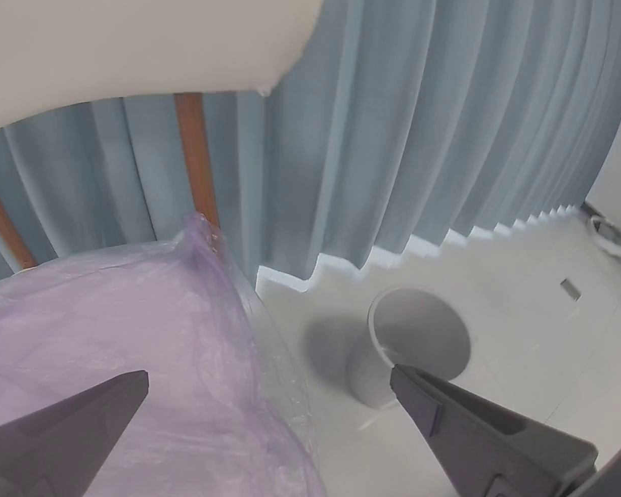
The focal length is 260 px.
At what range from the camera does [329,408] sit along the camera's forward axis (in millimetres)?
566

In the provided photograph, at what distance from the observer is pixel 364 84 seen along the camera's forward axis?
533 mm

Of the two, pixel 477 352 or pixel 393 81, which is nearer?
pixel 393 81

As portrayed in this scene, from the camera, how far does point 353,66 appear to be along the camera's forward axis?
1.631 ft

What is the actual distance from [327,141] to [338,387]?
56.4cm

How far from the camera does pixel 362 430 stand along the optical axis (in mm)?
533

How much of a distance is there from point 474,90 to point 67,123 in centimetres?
100.1

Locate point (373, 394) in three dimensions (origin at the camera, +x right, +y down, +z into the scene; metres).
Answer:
(0.145, 0.316, 0.532)

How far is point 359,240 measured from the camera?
799 mm

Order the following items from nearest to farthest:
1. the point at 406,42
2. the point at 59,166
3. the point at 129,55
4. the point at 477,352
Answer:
the point at 129,55, the point at 59,166, the point at 406,42, the point at 477,352

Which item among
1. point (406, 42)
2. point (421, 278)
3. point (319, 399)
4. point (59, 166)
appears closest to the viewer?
point (59, 166)

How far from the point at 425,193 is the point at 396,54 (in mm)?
398

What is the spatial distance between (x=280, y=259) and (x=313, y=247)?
0.124 meters

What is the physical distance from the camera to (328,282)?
0.849 m

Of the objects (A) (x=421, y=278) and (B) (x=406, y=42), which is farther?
(A) (x=421, y=278)

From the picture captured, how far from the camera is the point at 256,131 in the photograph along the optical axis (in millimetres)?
465

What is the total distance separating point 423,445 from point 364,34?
919 mm

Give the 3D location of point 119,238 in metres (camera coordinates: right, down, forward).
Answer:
(-0.419, -0.022, 0.483)

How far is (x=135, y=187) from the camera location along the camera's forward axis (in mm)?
392

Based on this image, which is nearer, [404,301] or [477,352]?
[404,301]

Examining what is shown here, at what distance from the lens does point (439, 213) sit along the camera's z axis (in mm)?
912

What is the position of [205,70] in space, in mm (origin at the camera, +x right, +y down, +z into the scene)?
(-65, -118, 142)

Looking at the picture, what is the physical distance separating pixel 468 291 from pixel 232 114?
93.4 cm
